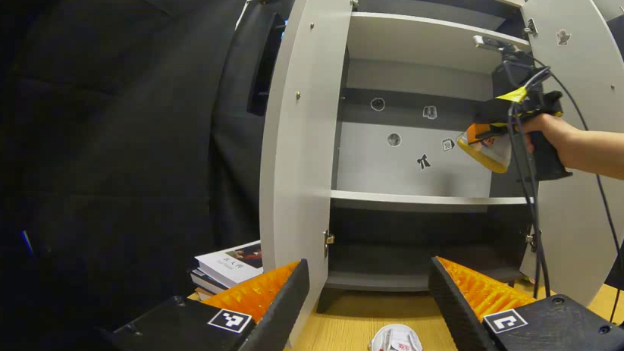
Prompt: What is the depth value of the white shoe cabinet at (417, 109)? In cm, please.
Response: 64.9cm

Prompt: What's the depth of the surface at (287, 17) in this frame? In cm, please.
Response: 99.0cm

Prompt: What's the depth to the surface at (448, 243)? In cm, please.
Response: 64.4cm

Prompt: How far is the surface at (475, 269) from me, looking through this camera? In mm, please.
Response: 455mm

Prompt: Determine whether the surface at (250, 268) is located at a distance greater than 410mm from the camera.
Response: Yep

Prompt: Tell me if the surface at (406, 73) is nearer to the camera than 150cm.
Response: Yep

